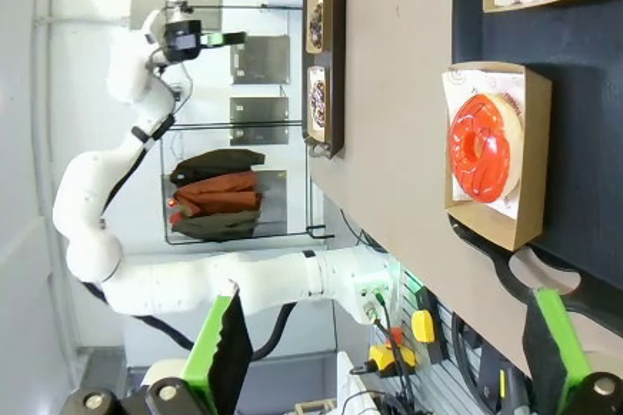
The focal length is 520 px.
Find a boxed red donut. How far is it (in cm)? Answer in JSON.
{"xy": [497, 103], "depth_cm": 41.6}
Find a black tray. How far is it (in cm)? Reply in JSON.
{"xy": [619, 50], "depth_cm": 31.9}
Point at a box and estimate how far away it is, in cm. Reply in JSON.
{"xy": [510, 233], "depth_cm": 41.1}
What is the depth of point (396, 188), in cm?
73.8
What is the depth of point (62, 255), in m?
3.78
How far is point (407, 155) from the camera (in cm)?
69.4
